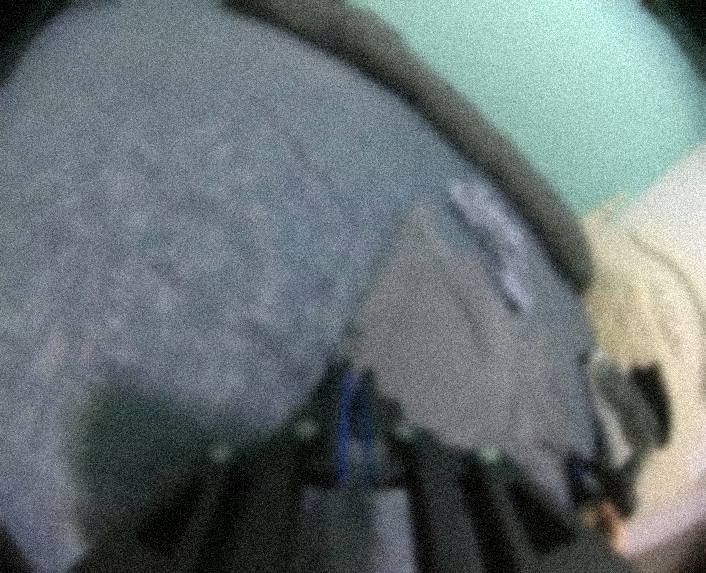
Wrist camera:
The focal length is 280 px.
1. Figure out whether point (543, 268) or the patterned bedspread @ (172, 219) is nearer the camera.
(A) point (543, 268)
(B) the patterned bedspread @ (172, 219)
B
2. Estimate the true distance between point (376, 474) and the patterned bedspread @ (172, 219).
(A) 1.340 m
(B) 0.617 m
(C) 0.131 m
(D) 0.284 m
C
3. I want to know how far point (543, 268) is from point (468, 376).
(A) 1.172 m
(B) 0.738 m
B
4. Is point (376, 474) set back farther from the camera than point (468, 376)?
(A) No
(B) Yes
A
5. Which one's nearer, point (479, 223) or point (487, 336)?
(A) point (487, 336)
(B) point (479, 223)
A
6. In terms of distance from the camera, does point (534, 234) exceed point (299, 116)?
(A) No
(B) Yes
B
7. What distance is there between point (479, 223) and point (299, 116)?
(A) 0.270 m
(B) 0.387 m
A
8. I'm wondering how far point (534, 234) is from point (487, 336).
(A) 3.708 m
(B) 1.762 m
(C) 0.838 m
C
